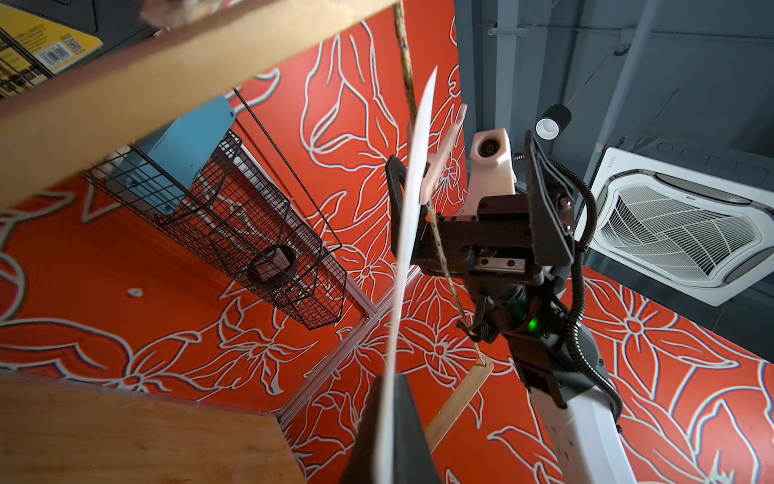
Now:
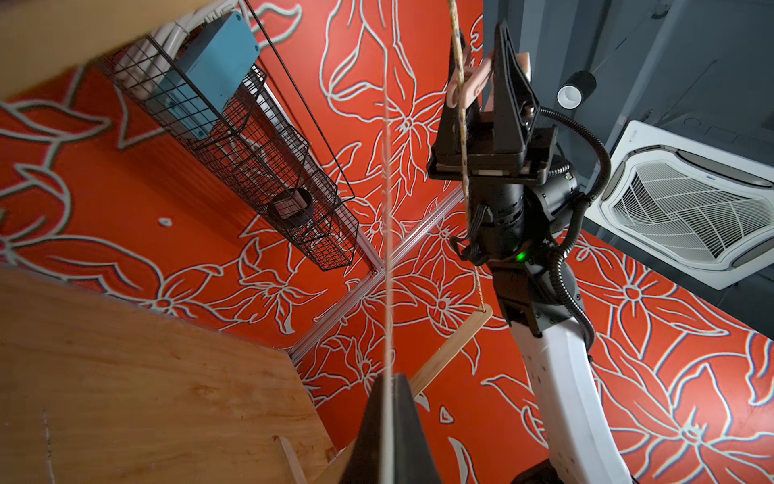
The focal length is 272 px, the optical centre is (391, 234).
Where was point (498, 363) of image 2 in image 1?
[504, 413]
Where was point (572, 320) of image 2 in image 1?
moved
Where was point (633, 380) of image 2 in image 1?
[648, 425]
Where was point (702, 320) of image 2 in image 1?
[709, 351]
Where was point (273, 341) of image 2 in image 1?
[259, 405]
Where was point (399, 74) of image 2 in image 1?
[381, 123]
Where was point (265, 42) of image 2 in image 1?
[241, 107]
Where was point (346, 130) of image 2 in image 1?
[330, 181]
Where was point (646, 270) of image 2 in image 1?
[644, 300]
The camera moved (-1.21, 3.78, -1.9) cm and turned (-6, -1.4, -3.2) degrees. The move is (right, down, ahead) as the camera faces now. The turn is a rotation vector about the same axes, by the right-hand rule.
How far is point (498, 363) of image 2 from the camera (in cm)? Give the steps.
Match in image 1: (504, 413)
Lens distortion: small, but non-square pixels can throw off triangulation
Depth by eye ≈ 75.5 cm
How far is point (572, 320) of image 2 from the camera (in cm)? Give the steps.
Match in image 1: it moved, so can't triangulate
Depth by eye ≈ 26.7 cm
